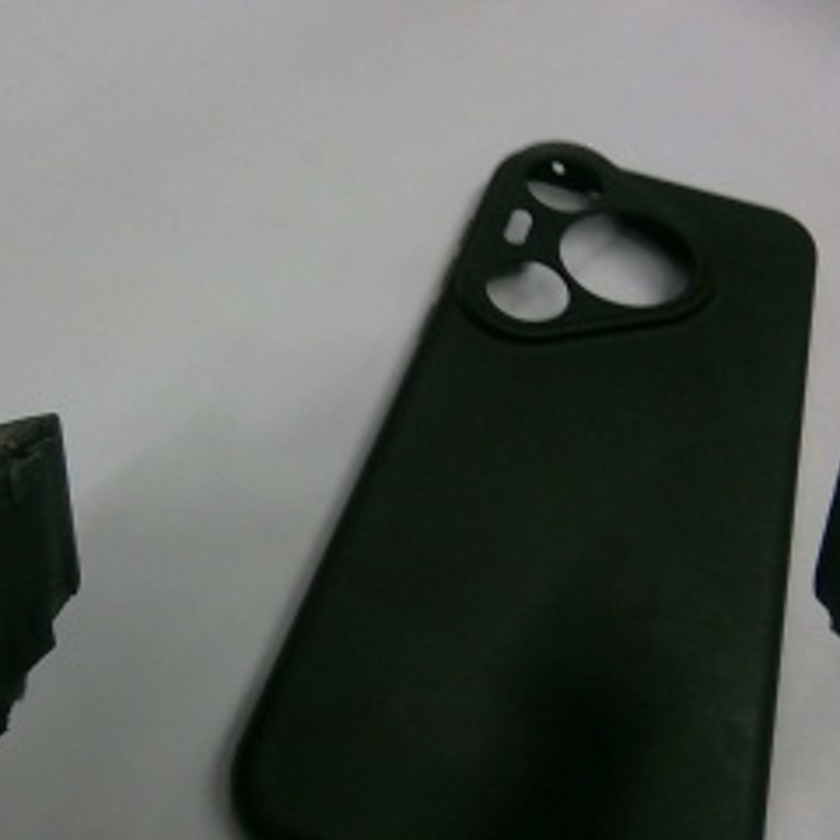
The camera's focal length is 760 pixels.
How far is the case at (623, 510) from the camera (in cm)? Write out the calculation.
Physical size ≈ 7.7 cm
Edge pixels: (357, 486), (789, 526)
Size in the image = √((789 − 357)² + (526 − 486)²) = 434 px
Distance from the camera = focal length × physical size / size in the image = 760 × 7.7 / 434 = 13.5 cm
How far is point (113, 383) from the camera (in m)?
0.157
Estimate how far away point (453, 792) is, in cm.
10.9
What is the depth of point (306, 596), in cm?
12.6
